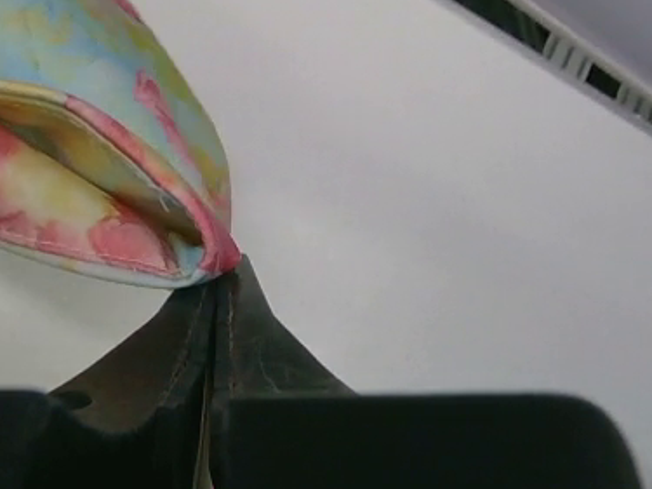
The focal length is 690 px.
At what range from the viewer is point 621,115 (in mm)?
577

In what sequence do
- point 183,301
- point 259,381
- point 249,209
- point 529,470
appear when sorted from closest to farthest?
1. point 529,470
2. point 259,381
3. point 183,301
4. point 249,209

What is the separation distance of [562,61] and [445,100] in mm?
120

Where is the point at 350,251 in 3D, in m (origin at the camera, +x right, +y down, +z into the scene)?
(0.016, 0.004, 0.487)

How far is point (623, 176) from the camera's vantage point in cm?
56.6

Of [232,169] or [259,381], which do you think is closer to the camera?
[259,381]

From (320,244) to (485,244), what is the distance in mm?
126

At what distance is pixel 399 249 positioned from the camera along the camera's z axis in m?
0.498

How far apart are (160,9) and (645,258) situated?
16.24 inches

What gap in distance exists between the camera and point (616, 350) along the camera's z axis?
53.9cm

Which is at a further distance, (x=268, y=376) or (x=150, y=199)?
(x=150, y=199)

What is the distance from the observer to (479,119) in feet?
1.755

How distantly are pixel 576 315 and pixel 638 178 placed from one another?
0.128 m

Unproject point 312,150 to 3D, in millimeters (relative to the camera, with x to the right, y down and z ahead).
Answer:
(-11, -67, 489)

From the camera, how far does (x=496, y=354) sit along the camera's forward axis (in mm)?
509

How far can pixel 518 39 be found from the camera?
567 millimetres

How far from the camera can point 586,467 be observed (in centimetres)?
3.4

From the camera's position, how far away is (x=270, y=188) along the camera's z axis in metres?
0.475

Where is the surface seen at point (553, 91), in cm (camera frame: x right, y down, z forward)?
(18.0, -12.3, 56.0)

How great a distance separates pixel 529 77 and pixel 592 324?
0.194 meters

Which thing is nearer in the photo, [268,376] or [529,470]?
[529,470]

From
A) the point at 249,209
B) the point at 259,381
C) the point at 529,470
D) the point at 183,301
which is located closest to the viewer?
the point at 529,470

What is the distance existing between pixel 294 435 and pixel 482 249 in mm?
498
